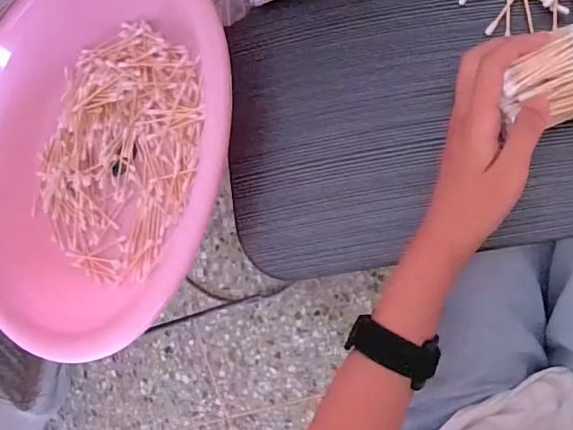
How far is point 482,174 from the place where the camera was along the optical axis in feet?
0.949

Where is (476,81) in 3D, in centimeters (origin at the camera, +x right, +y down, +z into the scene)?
(10.8, -8.1, 28.9)

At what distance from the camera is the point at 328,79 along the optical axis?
0.382 meters

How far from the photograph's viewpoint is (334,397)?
0.322m

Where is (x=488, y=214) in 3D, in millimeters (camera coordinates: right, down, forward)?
(119, -1, 293)

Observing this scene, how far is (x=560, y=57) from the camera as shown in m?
0.276

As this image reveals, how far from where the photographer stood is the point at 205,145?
0.363 metres

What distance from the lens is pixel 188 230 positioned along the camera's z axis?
36.9 centimetres

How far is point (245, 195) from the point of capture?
40.9 centimetres

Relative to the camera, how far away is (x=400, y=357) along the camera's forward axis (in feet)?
1.032

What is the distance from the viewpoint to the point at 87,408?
1.059 m
